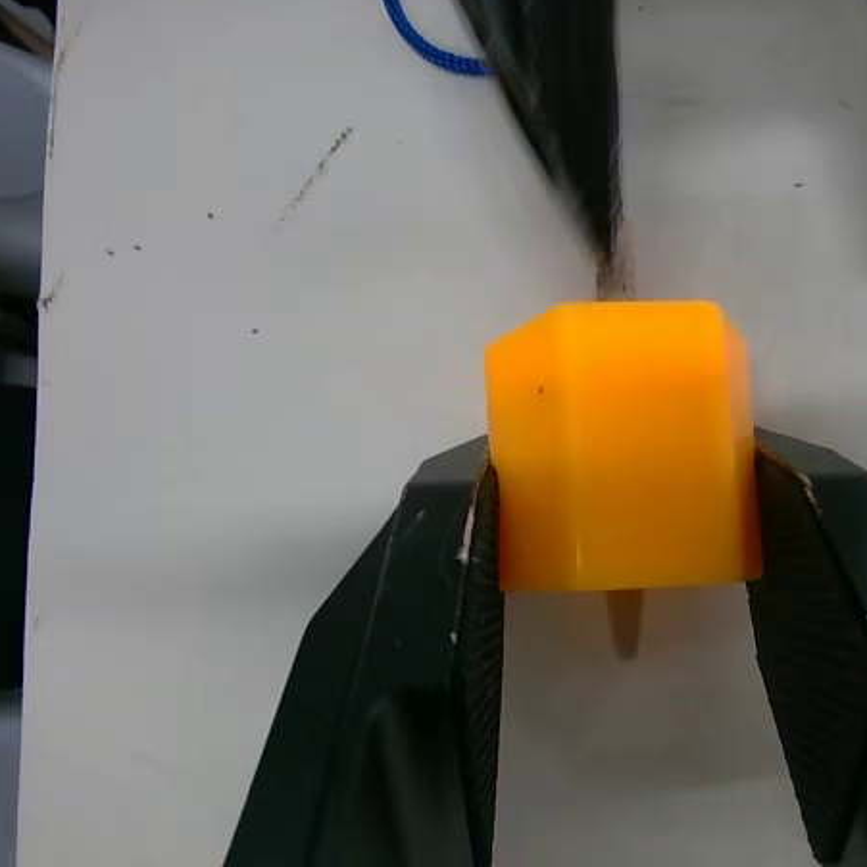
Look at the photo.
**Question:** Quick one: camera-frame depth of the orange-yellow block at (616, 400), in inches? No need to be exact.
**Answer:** 3in

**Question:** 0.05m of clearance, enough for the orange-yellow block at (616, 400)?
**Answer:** yep

